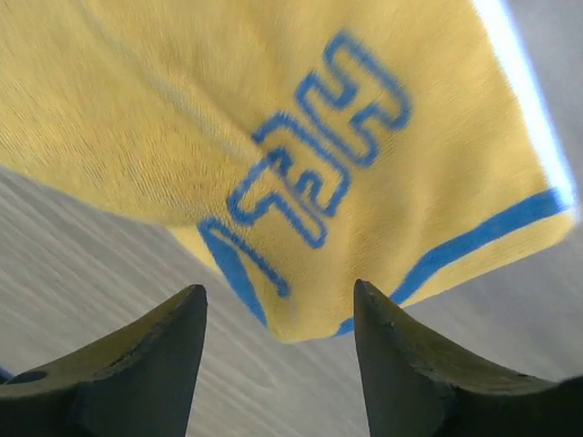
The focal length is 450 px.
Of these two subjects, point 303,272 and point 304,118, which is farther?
point 303,272

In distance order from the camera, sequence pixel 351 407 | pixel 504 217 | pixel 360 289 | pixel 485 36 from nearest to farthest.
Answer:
pixel 360 289 → pixel 485 36 → pixel 504 217 → pixel 351 407

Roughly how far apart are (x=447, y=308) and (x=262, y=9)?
0.166 meters

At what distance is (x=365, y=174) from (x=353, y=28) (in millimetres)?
59

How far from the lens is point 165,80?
183 mm

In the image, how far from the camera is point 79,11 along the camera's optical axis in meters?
0.174

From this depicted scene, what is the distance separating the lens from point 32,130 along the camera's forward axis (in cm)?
19.6

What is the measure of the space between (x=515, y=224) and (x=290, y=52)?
0.408ft

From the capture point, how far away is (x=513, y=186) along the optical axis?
193 millimetres

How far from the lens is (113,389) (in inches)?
2.91

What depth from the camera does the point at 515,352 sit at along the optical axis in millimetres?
240

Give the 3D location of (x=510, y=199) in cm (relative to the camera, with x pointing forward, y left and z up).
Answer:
(19.5, -9.6, 0.8)

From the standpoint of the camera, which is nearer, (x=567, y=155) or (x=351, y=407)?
(x=567, y=155)

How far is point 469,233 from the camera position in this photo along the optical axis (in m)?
0.202

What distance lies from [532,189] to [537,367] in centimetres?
11.4

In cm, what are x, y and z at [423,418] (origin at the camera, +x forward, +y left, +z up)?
(6.9, -2.1, -3.2)

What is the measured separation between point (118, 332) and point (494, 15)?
0.168m

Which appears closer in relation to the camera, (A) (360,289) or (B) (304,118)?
(A) (360,289)

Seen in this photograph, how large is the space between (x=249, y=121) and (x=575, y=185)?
14.7 centimetres

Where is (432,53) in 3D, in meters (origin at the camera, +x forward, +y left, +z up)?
(0.175, -0.055, 0.064)

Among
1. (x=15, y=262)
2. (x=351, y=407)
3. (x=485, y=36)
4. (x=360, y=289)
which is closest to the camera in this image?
(x=360, y=289)

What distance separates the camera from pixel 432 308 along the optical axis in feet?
0.753

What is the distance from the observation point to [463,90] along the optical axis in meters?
0.180
